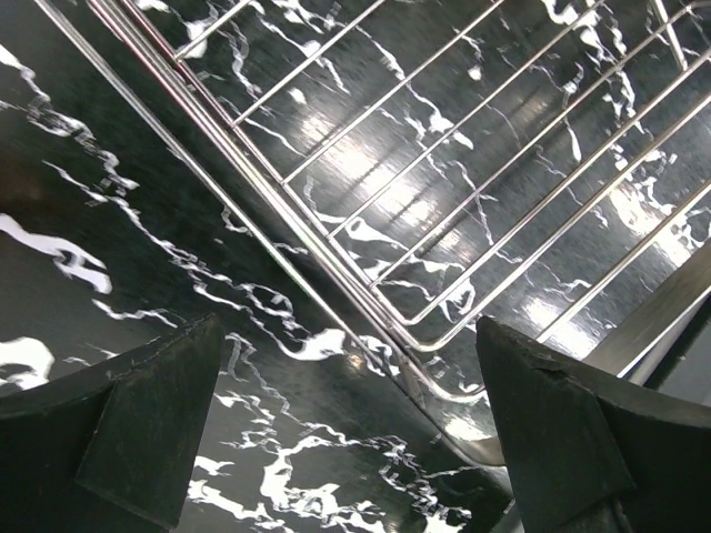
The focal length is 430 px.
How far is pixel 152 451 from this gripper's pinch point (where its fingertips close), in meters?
0.072

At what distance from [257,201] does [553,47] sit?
0.173m

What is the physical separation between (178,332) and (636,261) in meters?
0.270

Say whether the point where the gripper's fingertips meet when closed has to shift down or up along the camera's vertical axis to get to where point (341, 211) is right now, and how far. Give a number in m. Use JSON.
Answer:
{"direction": "up", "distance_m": 0.048}

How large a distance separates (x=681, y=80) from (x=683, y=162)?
0.156ft

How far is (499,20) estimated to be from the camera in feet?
0.702

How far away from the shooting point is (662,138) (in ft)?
0.829

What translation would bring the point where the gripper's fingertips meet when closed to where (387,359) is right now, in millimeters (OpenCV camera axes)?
(18, 29, 88)

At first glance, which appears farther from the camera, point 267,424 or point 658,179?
point 658,179

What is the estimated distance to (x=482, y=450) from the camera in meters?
0.268

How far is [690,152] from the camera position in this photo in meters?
0.262

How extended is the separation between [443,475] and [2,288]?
250mm

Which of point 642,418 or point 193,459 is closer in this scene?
point 642,418

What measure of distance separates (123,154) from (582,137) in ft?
0.768

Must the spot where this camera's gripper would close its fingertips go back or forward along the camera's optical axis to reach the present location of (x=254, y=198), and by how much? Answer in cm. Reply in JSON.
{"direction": "forward", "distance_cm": 5.2}

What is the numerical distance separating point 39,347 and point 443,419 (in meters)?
0.210

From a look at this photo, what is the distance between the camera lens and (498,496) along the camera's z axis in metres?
0.279

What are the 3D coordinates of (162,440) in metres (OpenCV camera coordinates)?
(-0.046, 0.040, 0.102)

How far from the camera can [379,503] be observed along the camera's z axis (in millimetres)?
256

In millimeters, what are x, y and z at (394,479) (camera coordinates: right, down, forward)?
(22, 123, 255)

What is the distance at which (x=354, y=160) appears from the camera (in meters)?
0.210

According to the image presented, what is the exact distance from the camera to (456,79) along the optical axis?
21.5 cm

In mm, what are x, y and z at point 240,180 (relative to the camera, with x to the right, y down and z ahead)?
(-53, -41, 198)

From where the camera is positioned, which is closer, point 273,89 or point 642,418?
point 642,418

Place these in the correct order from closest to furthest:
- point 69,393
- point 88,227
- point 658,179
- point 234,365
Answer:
1. point 69,393
2. point 88,227
3. point 234,365
4. point 658,179

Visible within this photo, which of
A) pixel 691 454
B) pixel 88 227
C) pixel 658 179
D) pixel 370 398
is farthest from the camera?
pixel 658 179

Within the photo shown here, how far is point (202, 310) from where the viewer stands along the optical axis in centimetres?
20.6
